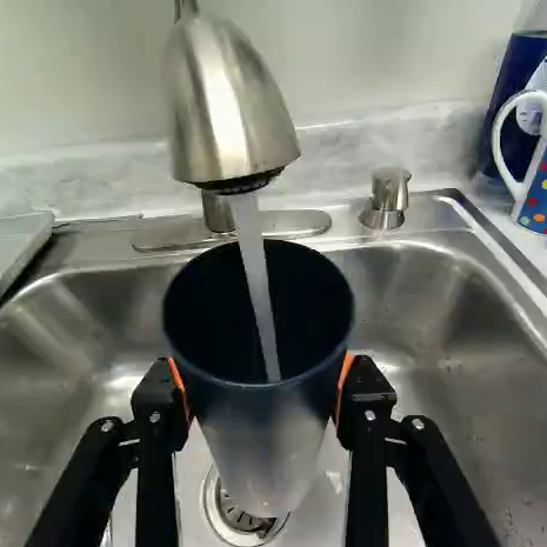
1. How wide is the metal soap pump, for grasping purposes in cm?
4.2 centimetres
